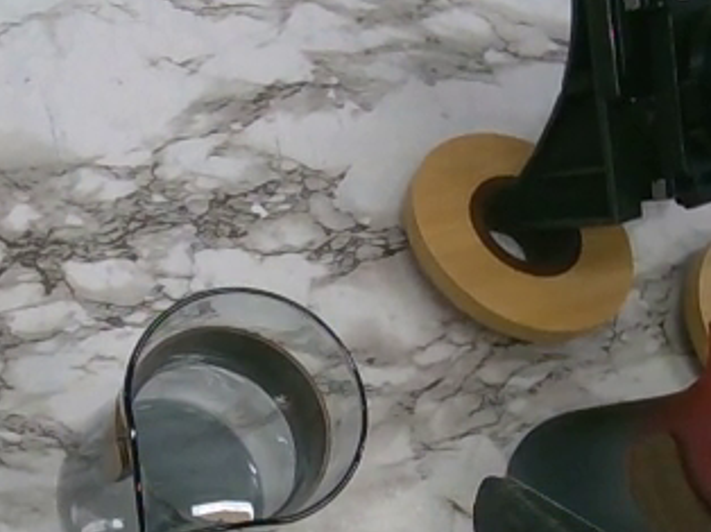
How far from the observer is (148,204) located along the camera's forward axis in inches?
16.30

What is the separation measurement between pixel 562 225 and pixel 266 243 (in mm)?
140

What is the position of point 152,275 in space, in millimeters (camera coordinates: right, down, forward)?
(-92, 4, 399)

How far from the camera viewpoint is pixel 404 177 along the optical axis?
47.8 cm

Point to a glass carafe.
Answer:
(223, 424)

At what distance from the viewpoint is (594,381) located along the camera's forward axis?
0.465 m

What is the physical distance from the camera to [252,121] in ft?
1.504

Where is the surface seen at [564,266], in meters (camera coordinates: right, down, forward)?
(0.102, 0.001, 0.455)

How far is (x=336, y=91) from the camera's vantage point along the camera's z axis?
0.487 metres

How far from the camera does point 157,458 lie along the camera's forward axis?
1.178ft

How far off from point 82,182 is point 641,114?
0.807 ft

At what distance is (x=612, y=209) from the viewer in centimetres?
40.6

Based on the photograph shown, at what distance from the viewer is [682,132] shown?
386mm

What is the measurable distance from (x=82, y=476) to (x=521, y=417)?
0.214 metres

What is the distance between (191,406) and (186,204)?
0.330 ft

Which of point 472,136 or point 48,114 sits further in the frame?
point 472,136

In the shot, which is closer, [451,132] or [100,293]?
[100,293]

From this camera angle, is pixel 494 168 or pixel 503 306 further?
pixel 494 168
